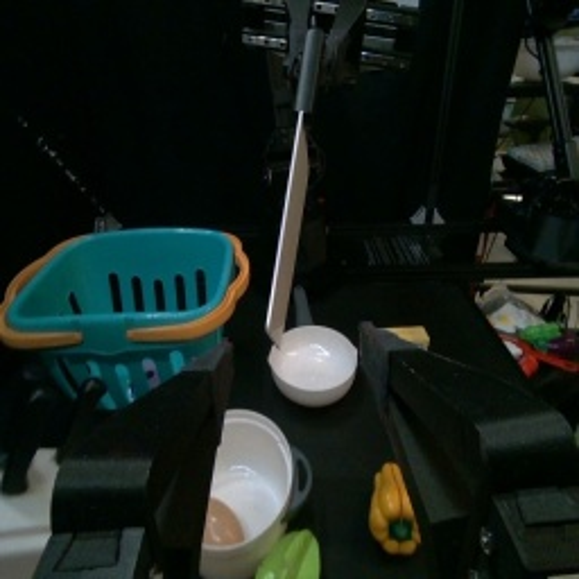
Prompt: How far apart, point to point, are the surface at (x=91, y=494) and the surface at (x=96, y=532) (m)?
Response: 0.006

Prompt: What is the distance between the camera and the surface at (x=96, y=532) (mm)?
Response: 69

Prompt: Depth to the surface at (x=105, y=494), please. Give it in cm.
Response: 6.9

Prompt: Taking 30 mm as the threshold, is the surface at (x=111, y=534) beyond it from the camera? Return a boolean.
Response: True

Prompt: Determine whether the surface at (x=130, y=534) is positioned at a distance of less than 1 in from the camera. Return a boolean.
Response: False

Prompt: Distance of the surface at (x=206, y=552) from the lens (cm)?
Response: 28.7

